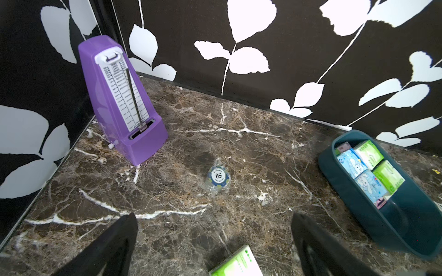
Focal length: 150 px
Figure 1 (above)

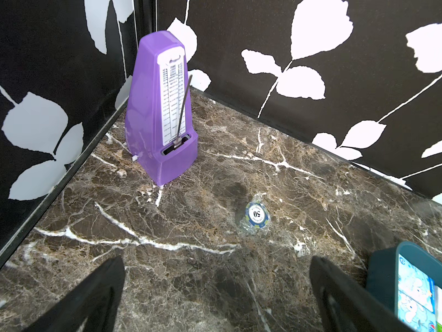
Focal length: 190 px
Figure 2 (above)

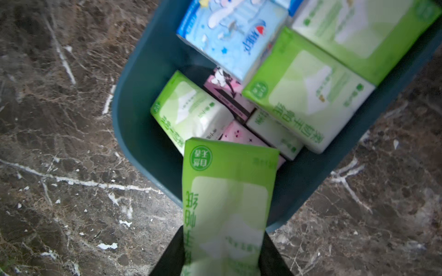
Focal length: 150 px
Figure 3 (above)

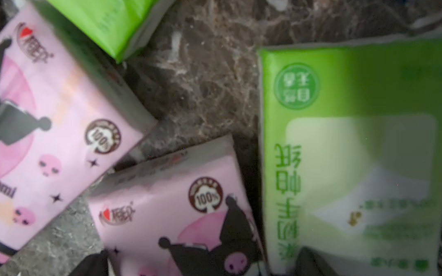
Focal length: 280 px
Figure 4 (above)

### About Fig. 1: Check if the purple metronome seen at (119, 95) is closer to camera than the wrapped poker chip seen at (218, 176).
yes

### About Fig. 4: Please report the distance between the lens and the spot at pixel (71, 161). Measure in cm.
8.4 cm

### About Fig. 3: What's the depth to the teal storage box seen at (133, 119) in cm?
13.7 cm

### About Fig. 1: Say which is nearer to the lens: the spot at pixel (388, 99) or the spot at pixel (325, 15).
the spot at pixel (325, 15)

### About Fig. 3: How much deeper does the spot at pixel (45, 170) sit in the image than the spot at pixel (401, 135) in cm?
6.1 cm

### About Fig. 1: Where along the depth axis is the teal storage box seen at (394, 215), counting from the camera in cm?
37.8 cm

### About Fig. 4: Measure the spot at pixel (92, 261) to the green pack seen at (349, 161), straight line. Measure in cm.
8.3 cm

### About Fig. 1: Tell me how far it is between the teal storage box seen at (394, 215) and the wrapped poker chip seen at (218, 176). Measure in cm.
45.7 cm

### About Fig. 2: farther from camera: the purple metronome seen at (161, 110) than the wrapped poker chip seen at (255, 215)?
no

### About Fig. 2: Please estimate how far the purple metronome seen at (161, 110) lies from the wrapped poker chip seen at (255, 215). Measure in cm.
19.7 cm

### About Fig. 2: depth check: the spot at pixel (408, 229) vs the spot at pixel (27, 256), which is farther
the spot at pixel (408, 229)

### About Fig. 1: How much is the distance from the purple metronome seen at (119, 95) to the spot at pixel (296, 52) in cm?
37.4 cm

